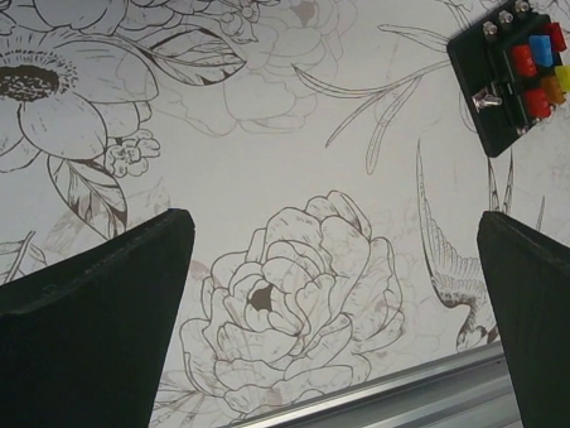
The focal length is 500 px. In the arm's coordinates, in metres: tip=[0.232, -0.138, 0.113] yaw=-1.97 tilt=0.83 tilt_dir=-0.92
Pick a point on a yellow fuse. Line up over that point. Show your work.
Yellow fuse: pixel (568, 73)
Spot straight below the gripper: (220, 160)
Gap right in the image ≈ 0.215 m
Gap up in the image ≈ 0.043 m
Image right, in the arm's axes = (cos(yaw), sin(yaw)) = (cos(-1.97), sin(-1.97)) = (-0.389, -0.921)
Image up, in the arm's axes = (-sin(yaw), cos(yaw)) = (0.921, -0.389)
Move = gap right × image right + gap up × image up = 0.215 × (-0.389, -0.921) + 0.043 × (0.921, -0.389) = (-0.044, -0.215) m
Goal = tip + move = (0.232, -0.138) + (-0.044, -0.215) = (0.188, -0.353) m
Length of the move = √((-0.044)² + (-0.215)²) = 0.219 m
Lined up to begin with (within 0.02 m)? 0.219 ≥ 0.02, so no
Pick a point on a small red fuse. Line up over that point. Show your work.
Small red fuse: pixel (550, 29)
Spot straight below the gripper: (220, 160)
Gap right in the image ≈ 0.202 m
Gap up in the image ≈ 0.070 m
Image right, in the arm's axes = (cos(yaw), sin(yaw)) = (cos(-1.97), sin(-1.97)) = (-0.389, -0.921)
Image up, in the arm's axes = (-sin(yaw), cos(yaw)) = (0.921, -0.389)
Move = gap right × image right + gap up × image up = 0.202 × (-0.389, -0.921) + 0.070 × (0.921, -0.389) = (-0.014, -0.213) m
Goal = tip + move = (0.232, -0.138) + (-0.014, -0.213) = (0.218, -0.351) m
Length of the move = √((-0.014)² + (-0.213)²) = 0.213 m
Lined up to begin with (within 0.02 m)? 0.213 ≥ 0.02, so no
